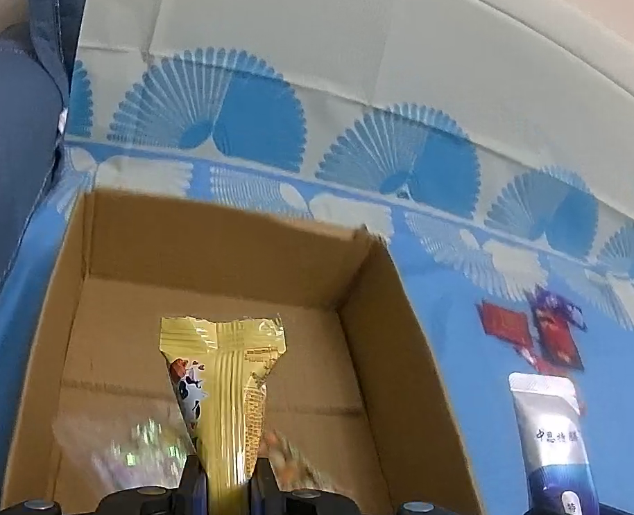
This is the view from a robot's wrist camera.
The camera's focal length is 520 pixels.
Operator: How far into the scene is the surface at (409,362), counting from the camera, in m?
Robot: 0.41 metres.
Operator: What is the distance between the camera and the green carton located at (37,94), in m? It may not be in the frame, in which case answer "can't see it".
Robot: can't see it
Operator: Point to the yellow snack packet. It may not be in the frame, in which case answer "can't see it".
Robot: (227,394)
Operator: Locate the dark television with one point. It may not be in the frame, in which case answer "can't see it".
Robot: can't see it
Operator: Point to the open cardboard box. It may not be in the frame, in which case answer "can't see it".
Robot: (404,324)
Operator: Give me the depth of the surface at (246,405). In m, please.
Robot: 0.14 metres.
